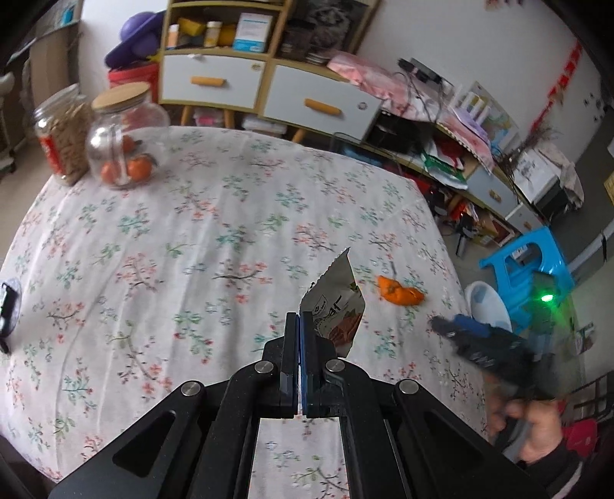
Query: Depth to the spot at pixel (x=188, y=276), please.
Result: 21.4 cm
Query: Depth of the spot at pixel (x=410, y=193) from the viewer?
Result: 43.1 cm
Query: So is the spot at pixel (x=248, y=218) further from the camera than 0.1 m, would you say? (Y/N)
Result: Y
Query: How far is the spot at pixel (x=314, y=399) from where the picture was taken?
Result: 6.6 cm
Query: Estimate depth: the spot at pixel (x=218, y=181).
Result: 29.1 cm
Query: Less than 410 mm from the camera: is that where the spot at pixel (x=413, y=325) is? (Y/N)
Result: Y
